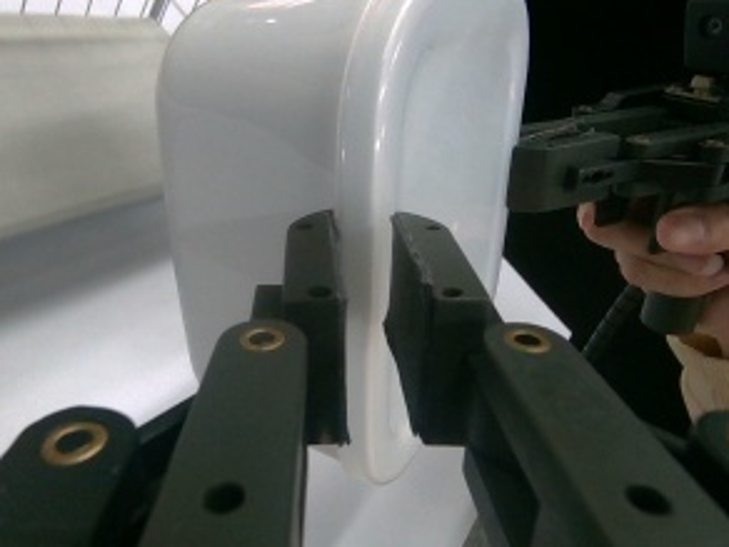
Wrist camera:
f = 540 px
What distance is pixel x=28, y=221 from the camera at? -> Roughly 26.4 cm.
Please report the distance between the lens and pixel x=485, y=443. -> Roughly 8.1 cm.
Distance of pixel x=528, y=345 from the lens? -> Roughly 7.9 cm.
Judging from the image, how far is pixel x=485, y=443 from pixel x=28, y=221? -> Roughly 26.9 cm.
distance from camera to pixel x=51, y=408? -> Roughly 23.5 cm.
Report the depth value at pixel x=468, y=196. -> Roughly 18.6 cm.
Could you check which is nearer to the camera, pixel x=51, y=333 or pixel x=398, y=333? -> Pixel x=398, y=333.
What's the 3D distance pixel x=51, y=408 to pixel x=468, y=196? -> Roughly 20.4 cm.
